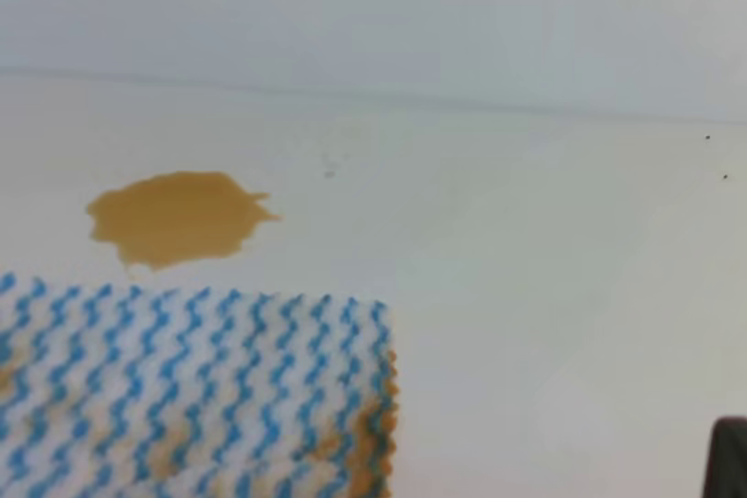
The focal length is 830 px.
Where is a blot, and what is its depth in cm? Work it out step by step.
Position in the image: (176, 218)
Edges: (91, 234), (262, 202)
Size in the image = sqrt((262 - 91)**2 + (234 - 202)**2) = 174 px
Actual size ~ 8.8 cm
Distance = focal length * actual size / size in the image = 830 * 8.8 / 174 = 42.0 cm
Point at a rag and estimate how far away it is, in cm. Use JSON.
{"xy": [180, 429], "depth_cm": 31.8}
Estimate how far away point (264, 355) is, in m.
0.359
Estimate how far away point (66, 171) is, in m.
0.458
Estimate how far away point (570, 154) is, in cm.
55.0
